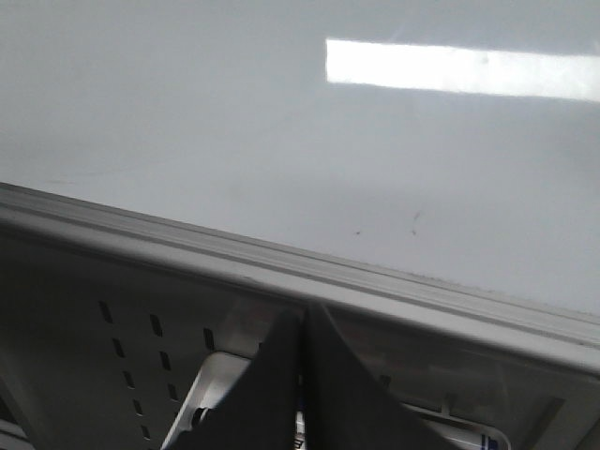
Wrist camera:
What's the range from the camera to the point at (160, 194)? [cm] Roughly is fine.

22 centimetres

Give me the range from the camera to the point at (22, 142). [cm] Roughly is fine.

23 centimetres

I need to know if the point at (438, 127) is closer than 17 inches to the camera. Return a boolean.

True

